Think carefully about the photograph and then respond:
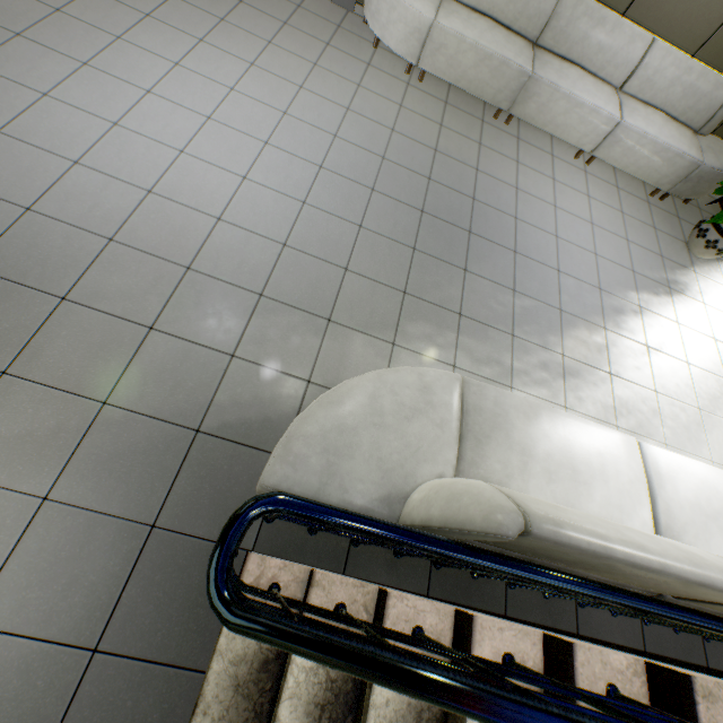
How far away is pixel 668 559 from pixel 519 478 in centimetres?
60

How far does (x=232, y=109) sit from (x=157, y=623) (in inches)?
148

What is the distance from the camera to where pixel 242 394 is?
7.16ft

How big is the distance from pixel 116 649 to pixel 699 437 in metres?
4.42

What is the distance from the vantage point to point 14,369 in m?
1.89

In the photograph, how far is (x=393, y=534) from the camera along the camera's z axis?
3.78 ft

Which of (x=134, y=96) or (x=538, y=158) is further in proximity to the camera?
(x=538, y=158)

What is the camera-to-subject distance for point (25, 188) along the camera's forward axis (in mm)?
2326

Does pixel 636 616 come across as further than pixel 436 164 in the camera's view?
No

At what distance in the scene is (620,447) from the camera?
6.82ft

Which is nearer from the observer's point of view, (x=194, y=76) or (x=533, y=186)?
(x=194, y=76)

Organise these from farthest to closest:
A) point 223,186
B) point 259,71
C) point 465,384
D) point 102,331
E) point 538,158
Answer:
point 538,158 > point 259,71 > point 223,186 > point 102,331 > point 465,384

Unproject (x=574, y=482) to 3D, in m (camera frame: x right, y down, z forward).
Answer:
(1.09, 0.62, 1.85)

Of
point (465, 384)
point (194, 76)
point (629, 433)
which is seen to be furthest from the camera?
point (194, 76)

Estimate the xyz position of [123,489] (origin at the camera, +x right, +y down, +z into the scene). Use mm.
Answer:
(-1194, 644, 1814)

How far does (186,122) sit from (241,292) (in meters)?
1.69

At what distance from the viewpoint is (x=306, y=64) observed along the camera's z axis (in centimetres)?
382

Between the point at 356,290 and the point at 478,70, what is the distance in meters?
3.36

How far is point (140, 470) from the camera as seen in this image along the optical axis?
1.87 metres

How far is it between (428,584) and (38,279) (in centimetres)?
286

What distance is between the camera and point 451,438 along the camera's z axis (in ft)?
5.83

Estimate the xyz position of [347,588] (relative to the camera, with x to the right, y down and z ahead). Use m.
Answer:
(-0.06, 1.01, 1.61)

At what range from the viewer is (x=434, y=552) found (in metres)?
1.18
